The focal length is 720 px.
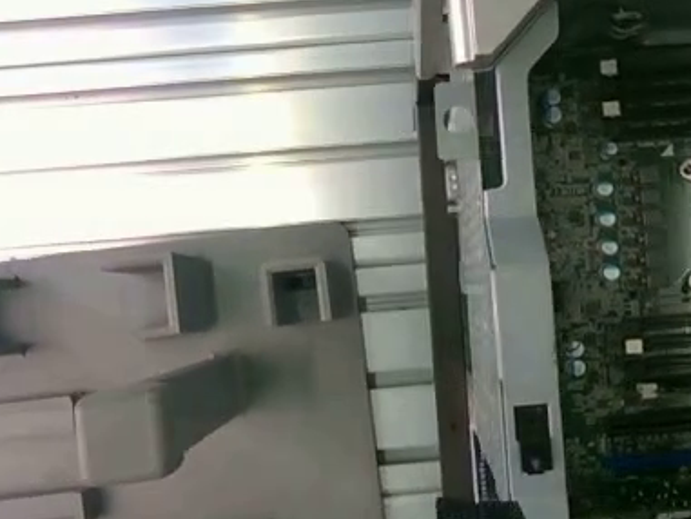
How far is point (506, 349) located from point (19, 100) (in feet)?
1.018

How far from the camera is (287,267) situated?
0.334 meters

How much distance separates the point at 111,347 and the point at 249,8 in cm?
18.9

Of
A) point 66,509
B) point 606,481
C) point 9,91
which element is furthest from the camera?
point 9,91

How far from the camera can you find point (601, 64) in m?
0.332

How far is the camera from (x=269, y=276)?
335 millimetres

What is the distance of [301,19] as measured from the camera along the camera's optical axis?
1.253ft

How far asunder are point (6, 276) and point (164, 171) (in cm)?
9.3

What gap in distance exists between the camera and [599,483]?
34.1cm

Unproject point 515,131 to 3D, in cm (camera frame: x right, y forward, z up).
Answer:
(5.3, 21.9, 4.0)

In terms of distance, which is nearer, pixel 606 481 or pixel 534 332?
pixel 534 332

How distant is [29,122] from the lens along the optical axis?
395 mm

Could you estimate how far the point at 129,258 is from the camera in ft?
1.128

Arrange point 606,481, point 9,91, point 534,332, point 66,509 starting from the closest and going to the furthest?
1. point 534,332
2. point 606,481
3. point 66,509
4. point 9,91

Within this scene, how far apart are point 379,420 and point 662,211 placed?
0.178 meters

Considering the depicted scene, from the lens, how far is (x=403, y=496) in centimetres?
36.9

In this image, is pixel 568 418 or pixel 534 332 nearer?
pixel 534 332

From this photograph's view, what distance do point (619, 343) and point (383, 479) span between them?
0.454ft

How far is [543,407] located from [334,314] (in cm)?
18.0

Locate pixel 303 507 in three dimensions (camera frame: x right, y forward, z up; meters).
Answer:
(-0.020, 0.367, -0.125)

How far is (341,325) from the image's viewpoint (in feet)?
1.211

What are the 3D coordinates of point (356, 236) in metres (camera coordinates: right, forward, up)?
(0.006, 0.376, 0.012)
